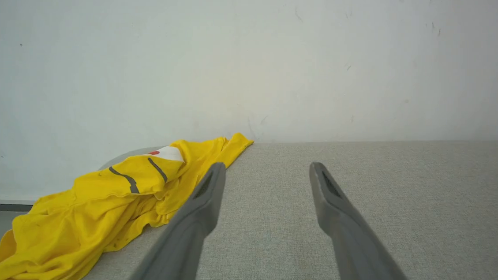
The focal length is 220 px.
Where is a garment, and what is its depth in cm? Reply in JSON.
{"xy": [83, 222], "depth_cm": 23.2}
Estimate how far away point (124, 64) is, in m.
0.495
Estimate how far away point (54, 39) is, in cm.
46.3
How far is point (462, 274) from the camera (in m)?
0.205
